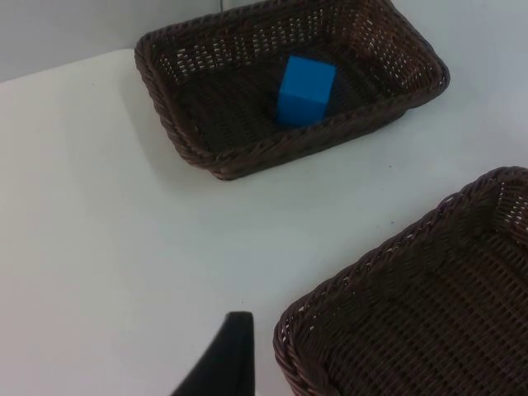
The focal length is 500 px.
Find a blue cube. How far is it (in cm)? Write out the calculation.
Pixel: (308, 78)
Endpoints: (280, 87), (328, 99)
Apparent size = sqrt((328 - 280)^2 + (99 - 87)^2) = 49 px
True size: about 4.9 cm
Depth = focal length * true size / apparent size = 500 * 4.9 / 49 = 50.0 cm
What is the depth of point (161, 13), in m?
0.608
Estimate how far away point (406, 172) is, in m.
0.540
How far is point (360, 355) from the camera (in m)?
0.421
